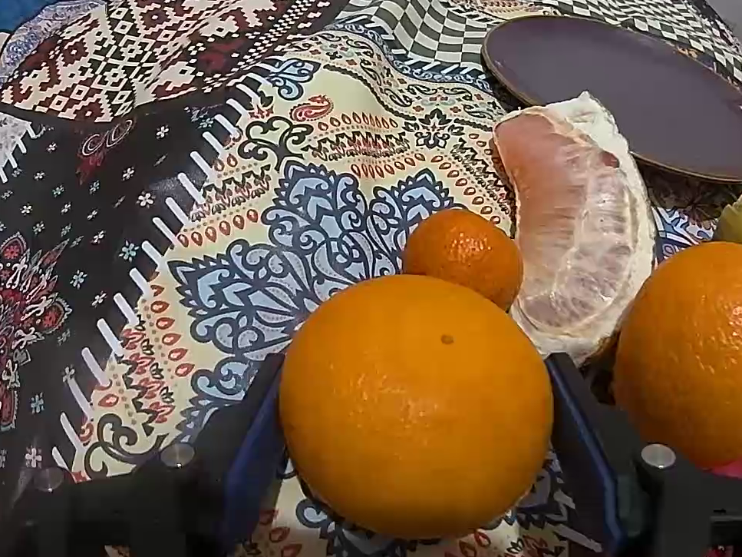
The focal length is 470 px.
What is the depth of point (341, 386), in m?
0.085
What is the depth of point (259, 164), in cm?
15.6
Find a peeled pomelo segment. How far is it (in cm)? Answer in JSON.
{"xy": [581, 239], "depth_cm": 15.4}
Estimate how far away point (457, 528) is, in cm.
8.3
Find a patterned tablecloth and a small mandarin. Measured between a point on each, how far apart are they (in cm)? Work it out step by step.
Patterned tablecloth: pixel (59, 223), depth ≈ 15.6 cm
Small mandarin: pixel (463, 254), depth ≈ 12.9 cm
Gap in the image plane ≈ 16.4 cm
Depth gap = 15.6 - 12.9 = 2.7 cm
Distance = √(gap in the image plane² + depth gap²) = √(16.4² + 2.7²) = 16.6 cm
